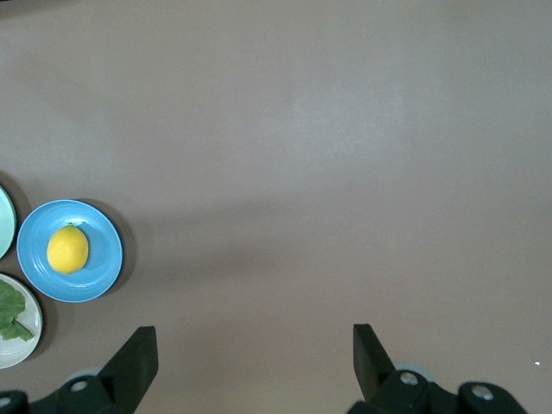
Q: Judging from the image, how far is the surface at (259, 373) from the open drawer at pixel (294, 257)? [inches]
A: I can't tell, because I don't see any open drawer.
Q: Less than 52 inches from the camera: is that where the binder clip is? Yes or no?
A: I don't see the binder clip anywhere in the frame.
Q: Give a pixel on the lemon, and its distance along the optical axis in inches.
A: (66, 249), 22.8 inches
